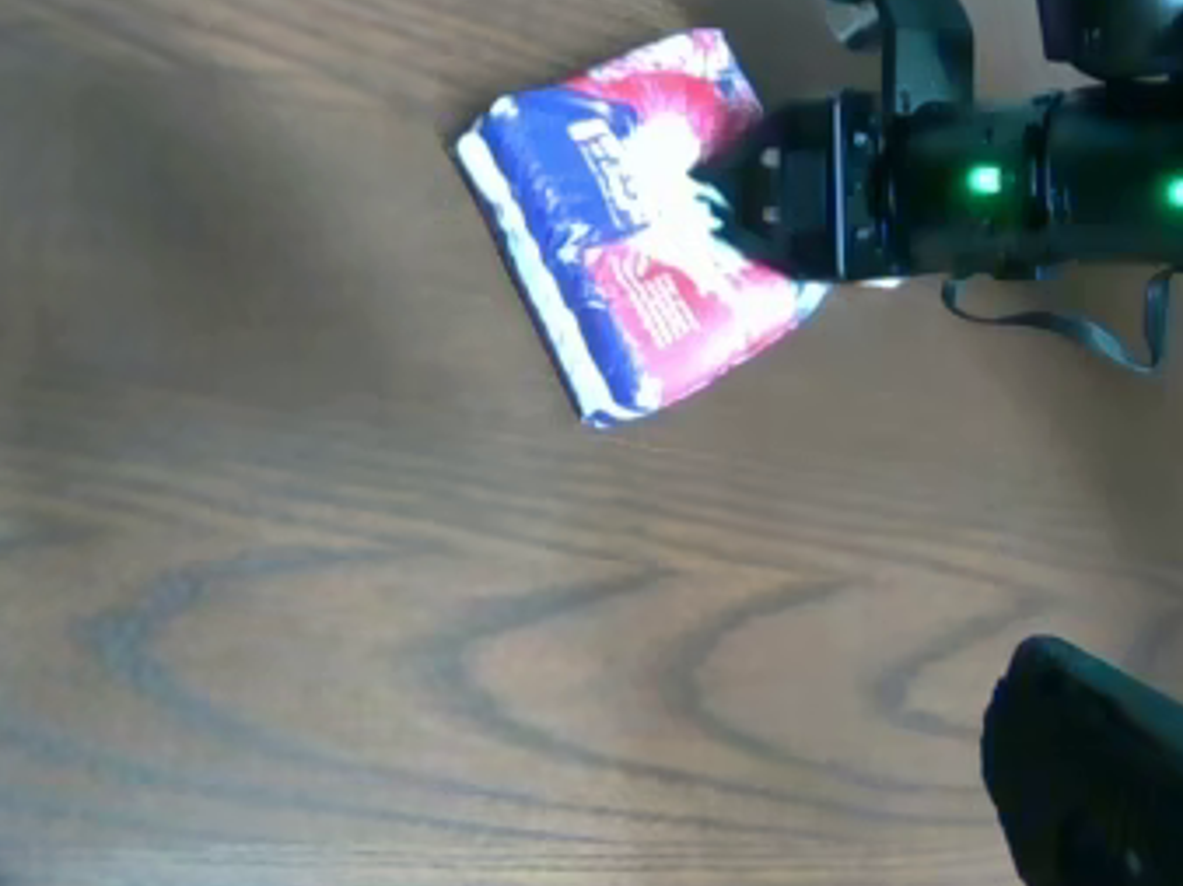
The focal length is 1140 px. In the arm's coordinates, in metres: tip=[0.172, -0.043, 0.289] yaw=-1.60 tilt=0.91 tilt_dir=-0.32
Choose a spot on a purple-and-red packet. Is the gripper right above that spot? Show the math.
Purple-and-red packet: pixel (656, 306)
Where the gripper would land: (101, 754)
Gap right in the picture ≈ 0.183 m
Gap up in the picture ≈ 0.162 m
Picture right, in the arm's axes = (cos(yaw), sin(yaw)) = (cos(-1.60), sin(-1.60)) = (-0.029, -1.000)
Picture up, in the arm's axes = (-sin(yaw), cos(yaw)) = (1.000, -0.029)
Move = gap right × picture right + gap up × picture up = 0.183 × (-0.029, -1.000) + 0.162 × (1.000, -0.029) = (0.157, -0.188) m
Target = tip + move = (0.172, -0.043) + (0.157, -0.188) = (0.329, -0.231) m
Distance to move = √(0.157² + (-0.188)²) = 0.245 m
Lined up (within 0.02 m)? 0.245 ≥ 0.02, so no
